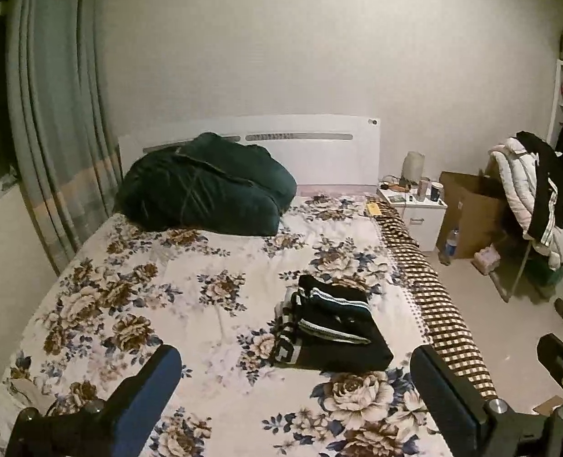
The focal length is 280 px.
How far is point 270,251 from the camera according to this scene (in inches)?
47.96

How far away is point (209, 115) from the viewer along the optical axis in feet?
5.51

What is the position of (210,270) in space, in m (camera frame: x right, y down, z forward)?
(-0.287, 0.164, 1.107)

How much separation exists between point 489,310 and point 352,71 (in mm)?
1810

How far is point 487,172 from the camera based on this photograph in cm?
177.8

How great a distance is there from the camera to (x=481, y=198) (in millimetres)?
1581

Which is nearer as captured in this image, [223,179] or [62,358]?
[62,358]

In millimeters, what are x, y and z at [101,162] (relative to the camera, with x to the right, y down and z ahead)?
(-1206, -483, 1580)

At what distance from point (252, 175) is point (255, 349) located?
0.92 metres

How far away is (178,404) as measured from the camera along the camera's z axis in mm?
603

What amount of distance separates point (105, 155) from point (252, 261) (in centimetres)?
134.2

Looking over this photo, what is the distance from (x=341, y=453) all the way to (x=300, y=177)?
161.5 centimetres

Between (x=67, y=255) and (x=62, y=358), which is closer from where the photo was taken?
(x=62, y=358)

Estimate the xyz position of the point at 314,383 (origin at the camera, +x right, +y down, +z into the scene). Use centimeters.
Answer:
(8.4, 40.5, 65.6)

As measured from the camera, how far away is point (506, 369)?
105.7 cm

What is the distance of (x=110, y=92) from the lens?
1.51 metres

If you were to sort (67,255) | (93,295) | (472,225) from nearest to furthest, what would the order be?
(93,295) < (67,255) < (472,225)

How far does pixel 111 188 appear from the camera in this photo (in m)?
1.70

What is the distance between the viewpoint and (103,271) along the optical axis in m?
1.06

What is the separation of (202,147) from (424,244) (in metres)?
1.62

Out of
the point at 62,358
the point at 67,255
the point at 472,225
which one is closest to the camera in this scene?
the point at 62,358

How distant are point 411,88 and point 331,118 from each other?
62.3 cm
